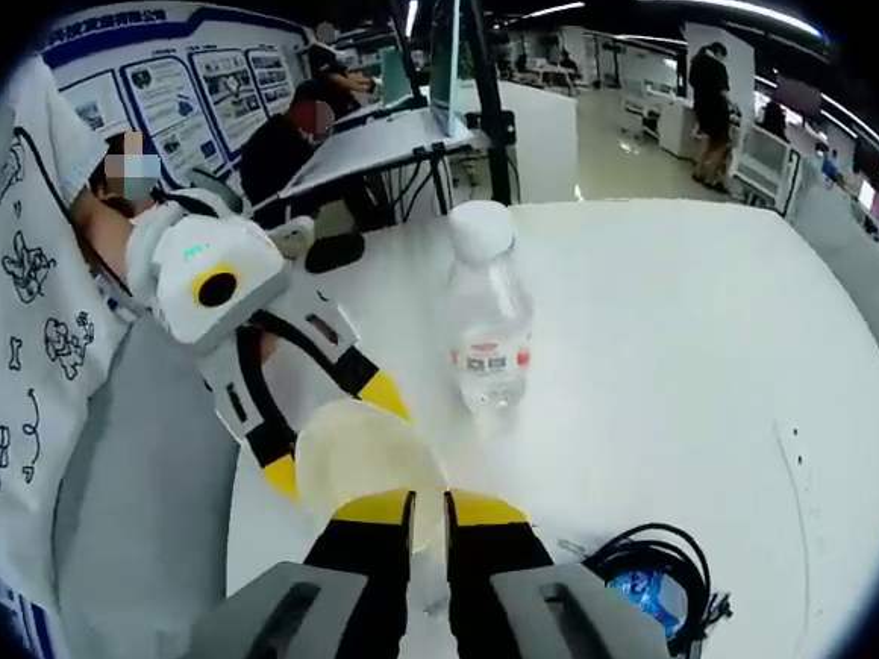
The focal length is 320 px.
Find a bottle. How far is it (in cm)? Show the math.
Position in the image: (490, 303)
Edges: (447, 306), (531, 306)
Apparent size = 531 − 447 = 84 px
Physical size ≈ 4.9 cm
Depth = focal length × physical size / apparent size = 320 × 4.9 / 84 = 18.7 cm
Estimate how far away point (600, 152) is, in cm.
243.4
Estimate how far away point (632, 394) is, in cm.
24.8
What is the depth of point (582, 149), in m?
2.508
